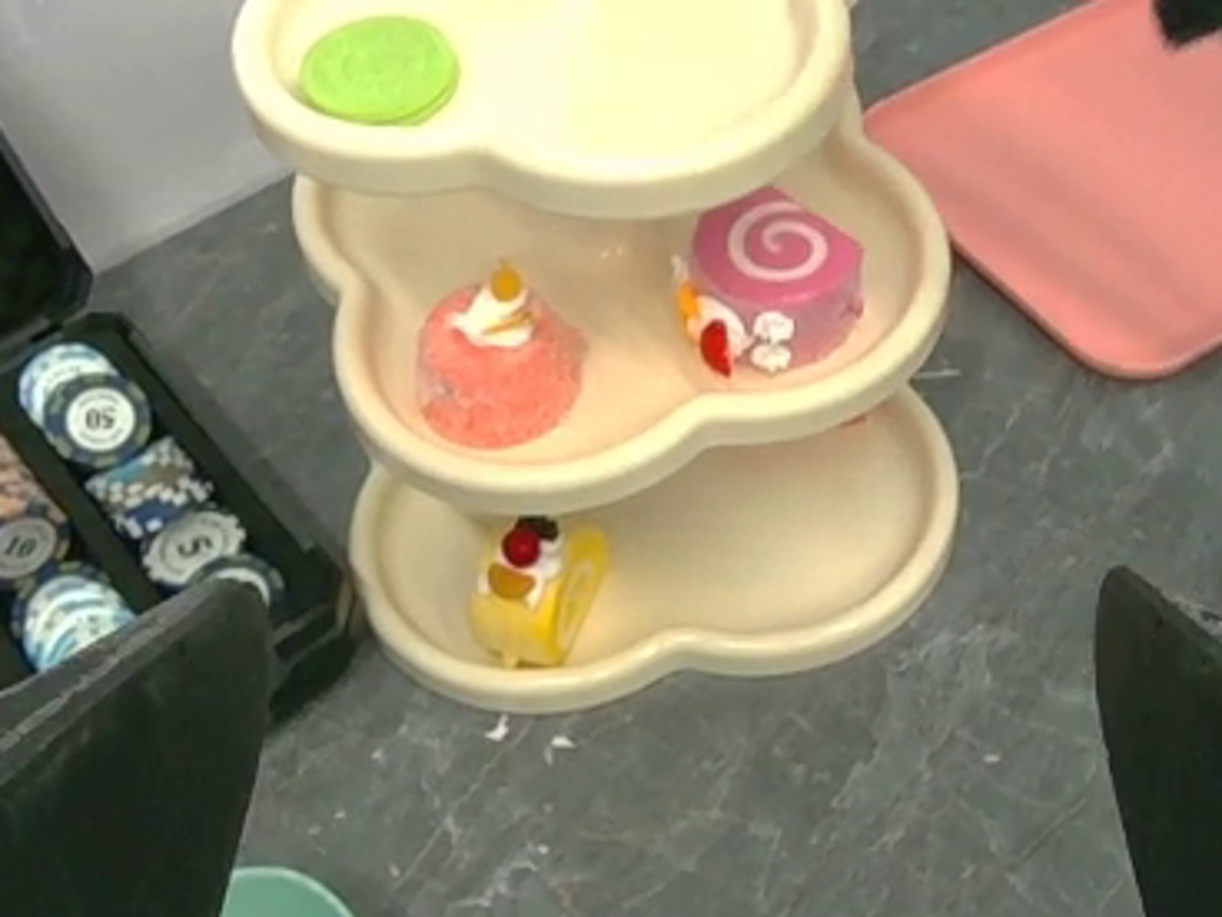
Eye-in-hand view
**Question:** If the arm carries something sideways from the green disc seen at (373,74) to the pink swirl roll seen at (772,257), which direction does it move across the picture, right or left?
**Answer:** right

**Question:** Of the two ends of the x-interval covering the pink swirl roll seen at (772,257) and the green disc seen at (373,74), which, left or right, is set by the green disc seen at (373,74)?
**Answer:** left

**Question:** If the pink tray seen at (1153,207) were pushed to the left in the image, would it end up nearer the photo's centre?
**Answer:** yes

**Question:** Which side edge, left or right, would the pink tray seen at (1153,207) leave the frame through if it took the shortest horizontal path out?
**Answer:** right

